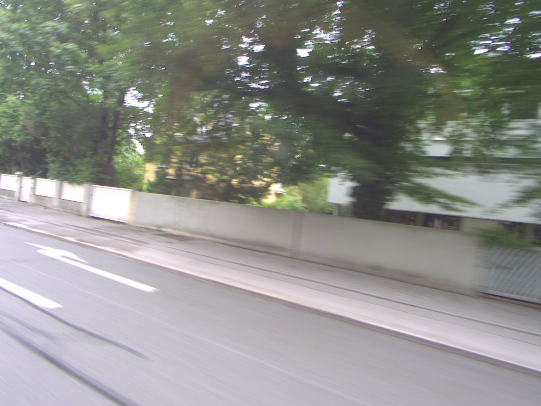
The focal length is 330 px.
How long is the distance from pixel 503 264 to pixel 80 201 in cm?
1719

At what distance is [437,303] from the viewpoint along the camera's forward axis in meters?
6.98

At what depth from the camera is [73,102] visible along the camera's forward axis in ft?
50.8

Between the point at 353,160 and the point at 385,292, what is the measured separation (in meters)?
2.93

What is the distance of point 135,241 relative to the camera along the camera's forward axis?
10384mm

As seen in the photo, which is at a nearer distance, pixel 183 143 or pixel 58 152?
pixel 183 143

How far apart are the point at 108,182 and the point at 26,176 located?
6848 millimetres

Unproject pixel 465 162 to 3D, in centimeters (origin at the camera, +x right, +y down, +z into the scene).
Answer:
(916, -180, 1614)

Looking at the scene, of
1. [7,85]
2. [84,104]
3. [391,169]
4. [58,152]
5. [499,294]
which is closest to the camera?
[499,294]

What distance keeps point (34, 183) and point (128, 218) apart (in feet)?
27.7

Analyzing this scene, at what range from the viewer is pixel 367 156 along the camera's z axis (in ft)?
30.5

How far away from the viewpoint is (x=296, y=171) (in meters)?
10.8

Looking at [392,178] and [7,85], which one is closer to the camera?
[392,178]

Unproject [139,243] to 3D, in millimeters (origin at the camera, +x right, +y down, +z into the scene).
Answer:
(-4033, 1211, 10106)

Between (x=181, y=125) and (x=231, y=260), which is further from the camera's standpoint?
(x=181, y=125)

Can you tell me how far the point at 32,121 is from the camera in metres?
15.6

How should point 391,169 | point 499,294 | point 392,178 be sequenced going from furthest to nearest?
point 392,178, point 391,169, point 499,294

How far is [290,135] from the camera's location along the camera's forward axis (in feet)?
25.0

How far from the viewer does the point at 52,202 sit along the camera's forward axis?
17359 mm

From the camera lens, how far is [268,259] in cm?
961

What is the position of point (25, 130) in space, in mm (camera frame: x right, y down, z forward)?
(-14125, -4015, 18801)

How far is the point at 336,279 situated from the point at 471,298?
3.11m

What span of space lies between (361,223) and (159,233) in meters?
7.48
